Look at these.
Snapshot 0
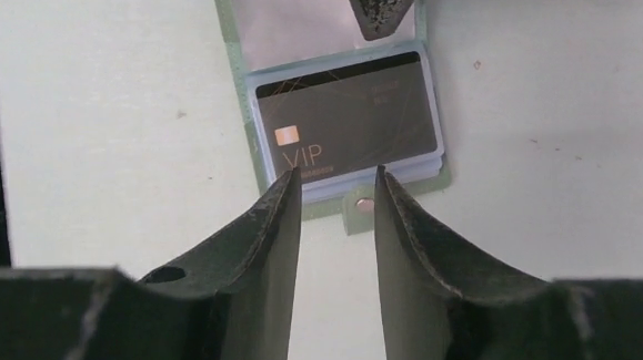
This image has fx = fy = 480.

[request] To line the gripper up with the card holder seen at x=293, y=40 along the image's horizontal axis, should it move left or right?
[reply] left
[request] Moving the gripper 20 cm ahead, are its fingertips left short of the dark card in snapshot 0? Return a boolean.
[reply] False
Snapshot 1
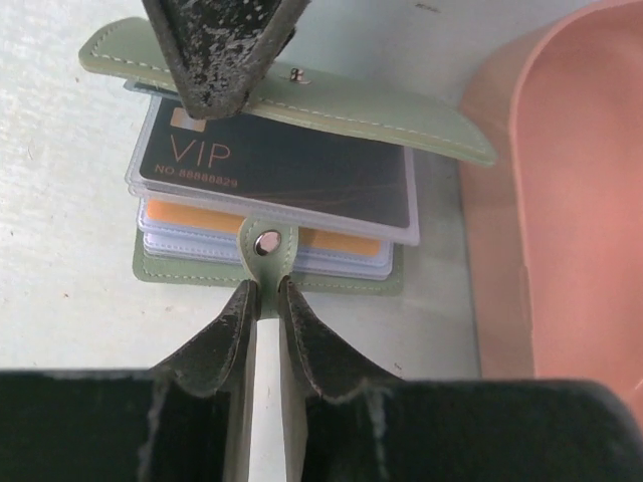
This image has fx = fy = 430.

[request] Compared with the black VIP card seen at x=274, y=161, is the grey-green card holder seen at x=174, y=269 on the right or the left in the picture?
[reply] left
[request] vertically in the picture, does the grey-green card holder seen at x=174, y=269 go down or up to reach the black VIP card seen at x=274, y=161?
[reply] up
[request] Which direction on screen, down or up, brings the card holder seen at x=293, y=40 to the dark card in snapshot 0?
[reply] down
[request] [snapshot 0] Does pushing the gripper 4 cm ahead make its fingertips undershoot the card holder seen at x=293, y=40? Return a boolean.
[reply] True
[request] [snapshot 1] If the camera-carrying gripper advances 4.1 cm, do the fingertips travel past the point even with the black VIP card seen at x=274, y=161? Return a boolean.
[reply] True
